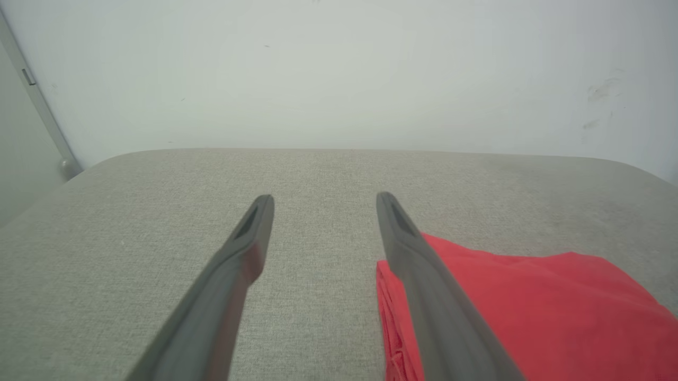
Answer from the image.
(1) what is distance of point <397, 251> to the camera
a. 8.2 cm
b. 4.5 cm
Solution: a
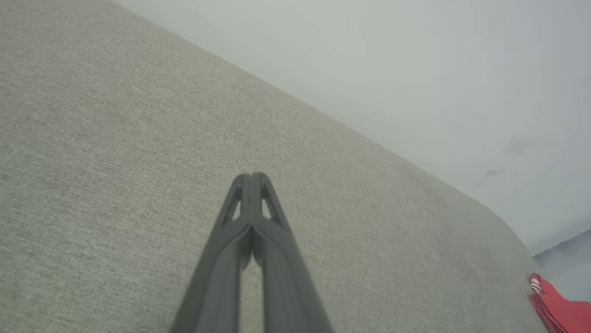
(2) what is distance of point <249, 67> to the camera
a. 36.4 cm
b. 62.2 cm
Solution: b
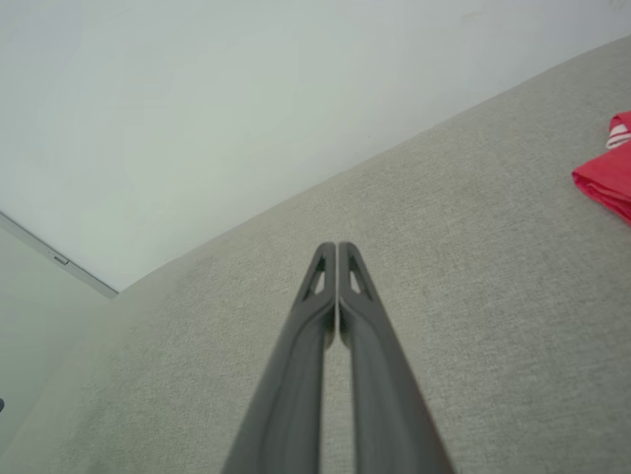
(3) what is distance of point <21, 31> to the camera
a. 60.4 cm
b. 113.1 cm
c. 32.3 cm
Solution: a
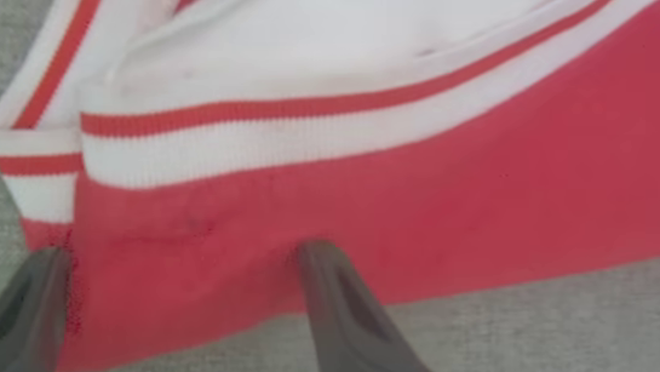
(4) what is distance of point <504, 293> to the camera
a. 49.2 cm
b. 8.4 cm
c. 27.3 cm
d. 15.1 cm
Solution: d
